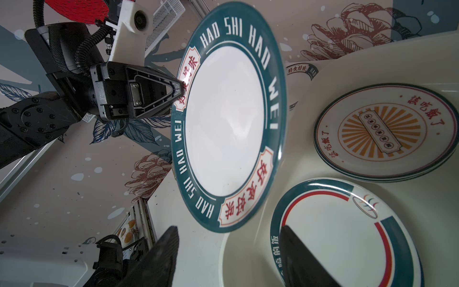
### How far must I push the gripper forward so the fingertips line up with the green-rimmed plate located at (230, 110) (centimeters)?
7.6cm

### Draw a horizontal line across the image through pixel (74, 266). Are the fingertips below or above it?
Above

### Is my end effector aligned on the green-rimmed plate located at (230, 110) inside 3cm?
No

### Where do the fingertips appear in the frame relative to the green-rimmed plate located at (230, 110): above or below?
Below

